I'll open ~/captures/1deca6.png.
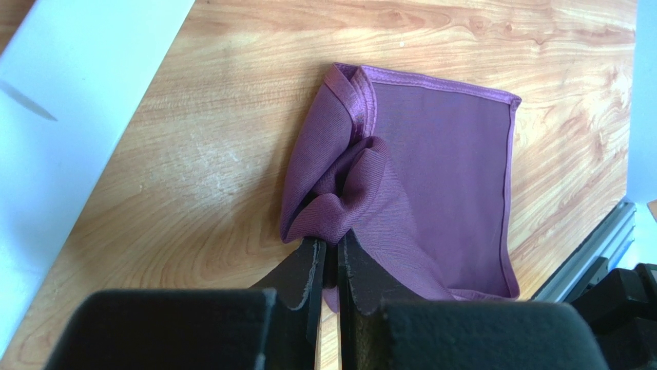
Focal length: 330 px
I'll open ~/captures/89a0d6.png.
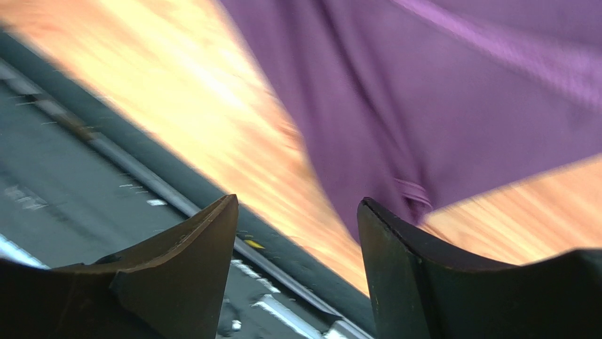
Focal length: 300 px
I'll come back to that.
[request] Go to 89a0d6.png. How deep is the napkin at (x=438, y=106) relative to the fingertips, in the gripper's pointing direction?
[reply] Around 2.1 in.
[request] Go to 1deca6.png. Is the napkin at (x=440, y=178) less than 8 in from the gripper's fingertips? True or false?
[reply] True.
